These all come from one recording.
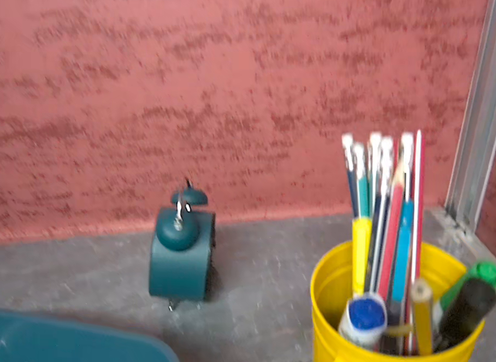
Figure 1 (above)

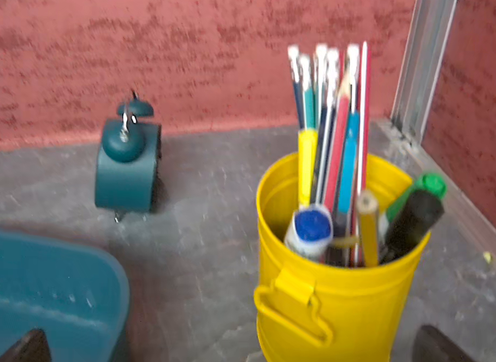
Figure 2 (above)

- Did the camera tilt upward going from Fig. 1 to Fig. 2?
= no
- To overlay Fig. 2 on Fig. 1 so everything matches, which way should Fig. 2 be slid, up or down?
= down
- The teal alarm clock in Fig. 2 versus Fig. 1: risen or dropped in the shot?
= risen
